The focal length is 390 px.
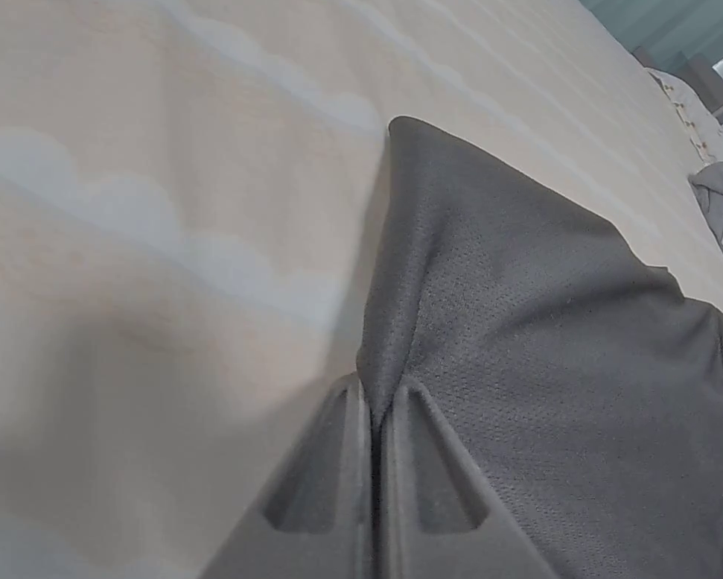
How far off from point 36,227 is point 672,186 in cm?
66.5

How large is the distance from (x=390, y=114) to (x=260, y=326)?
0.107 metres

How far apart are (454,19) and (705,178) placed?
657 millimetres

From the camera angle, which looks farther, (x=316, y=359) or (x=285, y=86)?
(x=285, y=86)

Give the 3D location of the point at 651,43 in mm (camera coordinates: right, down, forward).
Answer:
(1368, -1047, 1250)

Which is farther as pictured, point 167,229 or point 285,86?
point 285,86

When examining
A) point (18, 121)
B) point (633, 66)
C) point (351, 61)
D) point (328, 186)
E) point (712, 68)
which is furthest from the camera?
point (712, 68)

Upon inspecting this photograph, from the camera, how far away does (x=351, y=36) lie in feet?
0.506

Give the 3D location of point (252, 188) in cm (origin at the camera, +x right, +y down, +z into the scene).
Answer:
(-3.2, -2.8, 10.6)

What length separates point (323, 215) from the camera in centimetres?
11.8

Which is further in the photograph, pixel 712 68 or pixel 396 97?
pixel 712 68

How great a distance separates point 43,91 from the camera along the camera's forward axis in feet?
0.239

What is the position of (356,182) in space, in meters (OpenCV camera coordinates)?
(-0.002, -0.036, 0.129)

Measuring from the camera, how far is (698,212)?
1.656 feet

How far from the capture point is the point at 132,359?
0.247 feet

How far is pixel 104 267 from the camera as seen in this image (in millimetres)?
75

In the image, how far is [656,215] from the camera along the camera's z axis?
0.332m

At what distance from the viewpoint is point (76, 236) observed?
0.073m

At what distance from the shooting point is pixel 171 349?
81 millimetres

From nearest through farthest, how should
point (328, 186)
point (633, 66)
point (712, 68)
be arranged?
point (328, 186) < point (633, 66) < point (712, 68)

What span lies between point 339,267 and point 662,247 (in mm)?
346

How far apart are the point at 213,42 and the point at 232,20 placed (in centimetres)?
1.8

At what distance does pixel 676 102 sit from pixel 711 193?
819mm
